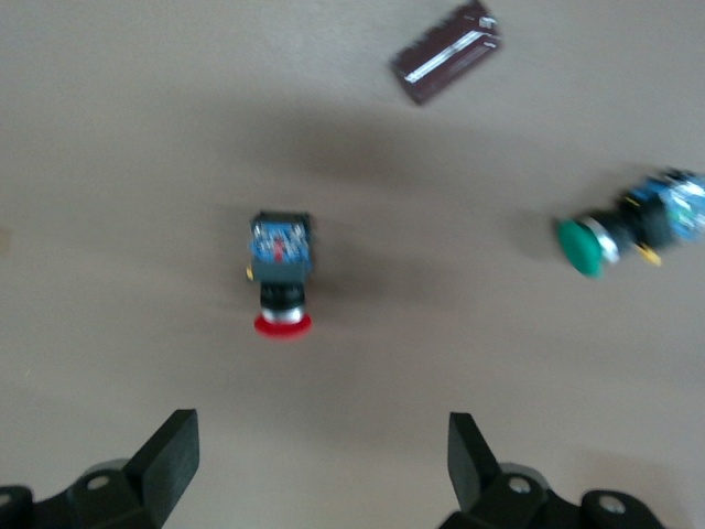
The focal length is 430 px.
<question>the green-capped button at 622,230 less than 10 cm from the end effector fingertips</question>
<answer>No.</answer>
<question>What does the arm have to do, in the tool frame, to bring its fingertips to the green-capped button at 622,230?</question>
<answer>Right 17.1 cm; up 7.0 cm; forward 9.4 cm.</answer>
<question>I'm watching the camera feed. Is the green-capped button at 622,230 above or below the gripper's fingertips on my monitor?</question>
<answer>Above.</answer>
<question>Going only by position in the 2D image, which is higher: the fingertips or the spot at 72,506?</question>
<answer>The fingertips.</answer>
